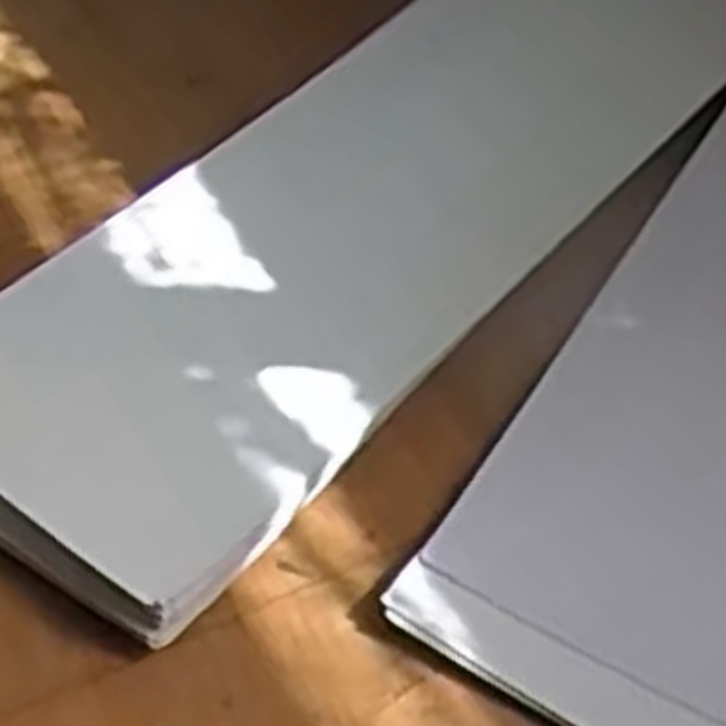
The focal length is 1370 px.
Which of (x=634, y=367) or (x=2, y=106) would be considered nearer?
(x=634, y=367)

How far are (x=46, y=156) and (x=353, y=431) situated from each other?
0.327m

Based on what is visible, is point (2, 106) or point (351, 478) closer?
point (351, 478)

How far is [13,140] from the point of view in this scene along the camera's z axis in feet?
3.000

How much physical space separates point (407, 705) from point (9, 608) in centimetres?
19.4

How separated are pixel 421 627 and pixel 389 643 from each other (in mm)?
18

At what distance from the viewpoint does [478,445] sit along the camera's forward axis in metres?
0.727

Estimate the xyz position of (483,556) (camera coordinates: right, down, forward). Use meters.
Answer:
(0.059, 0.094, 0.680)

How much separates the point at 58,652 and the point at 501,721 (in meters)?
0.207

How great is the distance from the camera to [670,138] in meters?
0.884

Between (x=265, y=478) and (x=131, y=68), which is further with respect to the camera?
(x=131, y=68)

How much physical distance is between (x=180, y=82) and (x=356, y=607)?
0.559 metres

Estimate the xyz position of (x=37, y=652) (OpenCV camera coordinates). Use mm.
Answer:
(-151, 134, 645)

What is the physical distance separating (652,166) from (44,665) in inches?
18.84

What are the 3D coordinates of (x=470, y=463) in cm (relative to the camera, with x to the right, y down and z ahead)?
(5.6, 5.2, 72.0)

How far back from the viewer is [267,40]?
113.9cm

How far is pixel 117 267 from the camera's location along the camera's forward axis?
78.1cm

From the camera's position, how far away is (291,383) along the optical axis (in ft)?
2.381

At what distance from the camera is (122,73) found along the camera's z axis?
1.064m

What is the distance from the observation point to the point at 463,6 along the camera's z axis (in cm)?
95.9

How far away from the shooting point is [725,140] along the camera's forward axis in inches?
35.31

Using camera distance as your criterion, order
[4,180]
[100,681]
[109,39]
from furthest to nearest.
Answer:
1. [109,39]
2. [4,180]
3. [100,681]

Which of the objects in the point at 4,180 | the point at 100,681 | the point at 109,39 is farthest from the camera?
the point at 109,39
